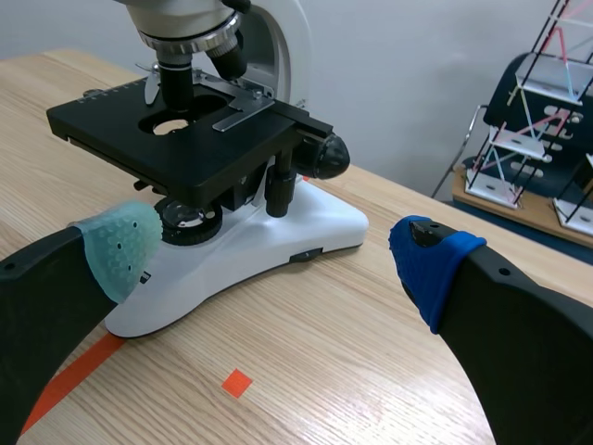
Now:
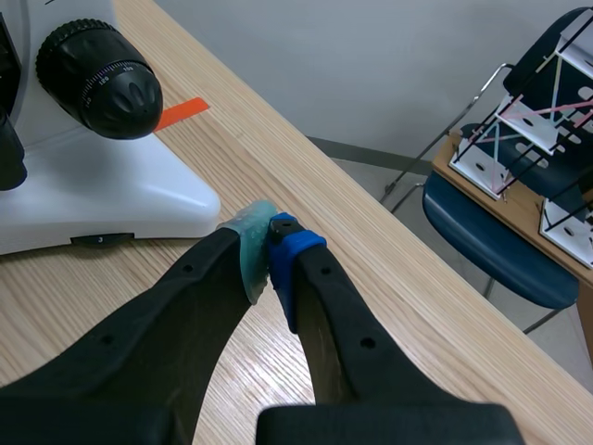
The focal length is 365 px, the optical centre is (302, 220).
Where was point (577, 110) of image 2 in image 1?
[550, 124]
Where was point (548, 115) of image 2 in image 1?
[529, 133]
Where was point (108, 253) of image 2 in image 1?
[306, 267]
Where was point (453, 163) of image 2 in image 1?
[468, 189]
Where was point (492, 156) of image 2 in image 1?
[497, 176]
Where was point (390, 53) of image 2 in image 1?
[385, 121]
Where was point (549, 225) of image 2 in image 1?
[567, 218]
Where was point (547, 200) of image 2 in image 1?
[555, 199]
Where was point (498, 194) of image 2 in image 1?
[515, 203]
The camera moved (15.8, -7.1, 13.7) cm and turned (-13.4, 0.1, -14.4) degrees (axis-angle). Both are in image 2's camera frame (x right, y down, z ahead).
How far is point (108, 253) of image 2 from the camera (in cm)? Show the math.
Same point in image 1: (306, 267)
Lens distortion: small
With the camera's turn undone = (306, 267) rotated by (13.4, -0.1, 14.4) degrees = (304, 182)
Disparity in x = 304 - 108 = 196 px
Pixels from centre = 304 - 302 = 2 px
Depth = (focal length × move right - pixels from centre × move ahead) / disparity = (365 × 15.8 - 2 × 13.7) / 196 = (5767 - 27.4) / 196 = 5739.6 / 196 = 29.3 cm
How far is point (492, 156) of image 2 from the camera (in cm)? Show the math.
Same point in image 1: (497, 176)
Lens distortion: small
With the camera's turn undone = (497, 176) rotated by (13.4, -0.1, 14.4) degrees = (520, 140)
Disparity in x = 520 - 492 = 28 px
Pixels from centre = 520 - 302 = 218 px
Depth = (focal length × move right - pixels from centre × move ahead) / disparity = (365 × 15.8 - 218 × 13.7) / 28 = (5767 - 2986.6) / 28 = 2780.4 / 28 = 99.3 cm
